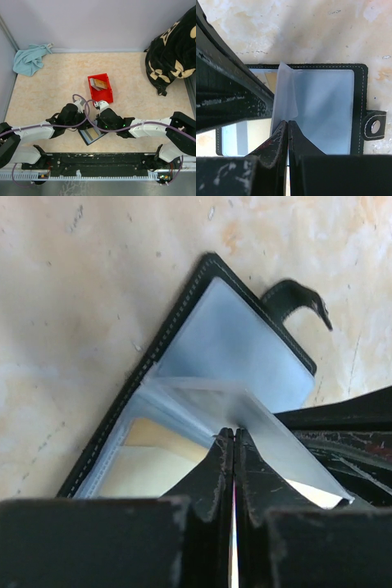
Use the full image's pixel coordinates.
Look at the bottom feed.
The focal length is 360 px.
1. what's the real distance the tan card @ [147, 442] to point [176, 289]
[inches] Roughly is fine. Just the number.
3
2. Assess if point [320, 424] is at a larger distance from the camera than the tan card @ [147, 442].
No
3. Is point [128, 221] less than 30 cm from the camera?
Yes
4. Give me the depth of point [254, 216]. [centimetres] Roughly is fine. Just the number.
18
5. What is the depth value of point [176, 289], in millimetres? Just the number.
161
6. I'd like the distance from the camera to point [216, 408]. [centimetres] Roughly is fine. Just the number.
15
